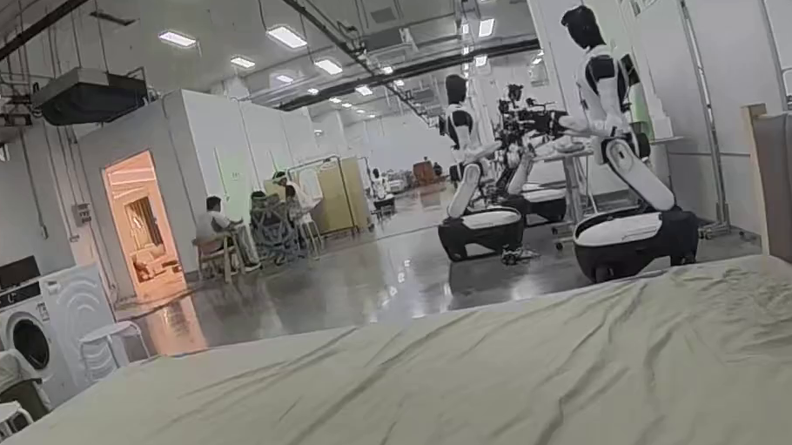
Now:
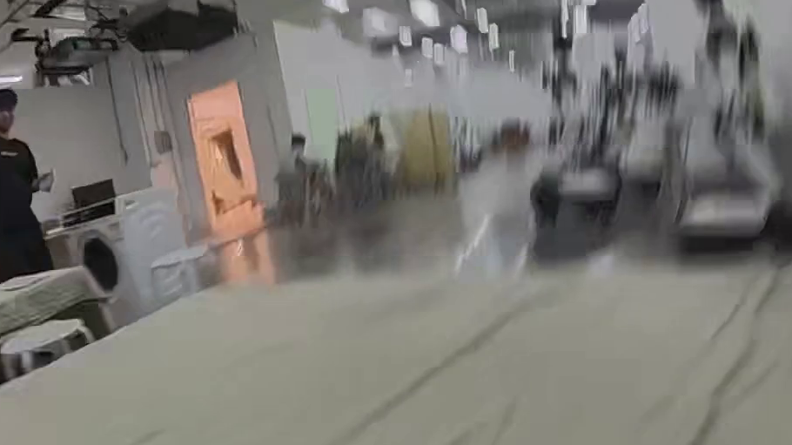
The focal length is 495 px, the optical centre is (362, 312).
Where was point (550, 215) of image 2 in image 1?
[459, 251]
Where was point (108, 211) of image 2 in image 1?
[33, 291]
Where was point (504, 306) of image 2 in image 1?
[391, 354]
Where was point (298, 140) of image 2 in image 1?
[213, 202]
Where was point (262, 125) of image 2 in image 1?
[177, 190]
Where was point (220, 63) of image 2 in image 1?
[132, 132]
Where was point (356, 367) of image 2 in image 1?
[261, 422]
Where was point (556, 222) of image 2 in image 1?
[466, 257]
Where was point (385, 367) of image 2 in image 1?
[284, 419]
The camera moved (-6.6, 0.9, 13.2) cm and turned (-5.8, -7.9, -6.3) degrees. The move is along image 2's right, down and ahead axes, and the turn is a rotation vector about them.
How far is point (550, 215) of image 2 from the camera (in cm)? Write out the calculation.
In image 1: (459, 251)
Lens distortion: too large to triangulate
Estimated depth ≈ 378.8 cm
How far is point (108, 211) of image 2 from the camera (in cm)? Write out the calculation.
In image 1: (33, 291)
Lens distortion: too large to triangulate
Estimated depth ≈ 273.0 cm
